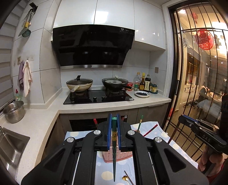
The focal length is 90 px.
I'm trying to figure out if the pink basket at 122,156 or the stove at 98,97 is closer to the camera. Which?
The pink basket.
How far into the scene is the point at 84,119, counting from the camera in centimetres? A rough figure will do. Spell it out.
Seventy-seven centimetres.
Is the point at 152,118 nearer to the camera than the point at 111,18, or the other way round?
The point at 111,18.
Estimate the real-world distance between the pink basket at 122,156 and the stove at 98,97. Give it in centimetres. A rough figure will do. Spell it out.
Seventy-one centimetres.
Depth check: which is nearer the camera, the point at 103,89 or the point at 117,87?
The point at 117,87.
